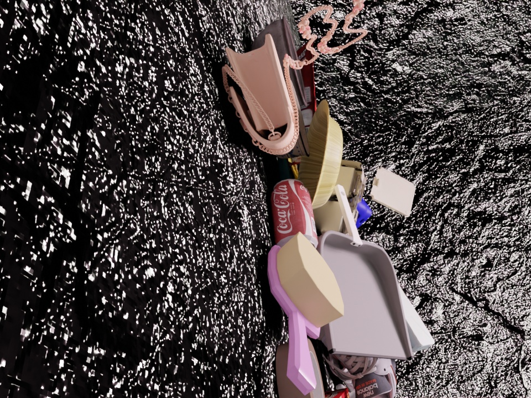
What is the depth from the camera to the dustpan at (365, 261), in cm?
70.6
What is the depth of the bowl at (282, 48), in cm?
82.8
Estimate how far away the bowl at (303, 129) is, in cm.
73.4
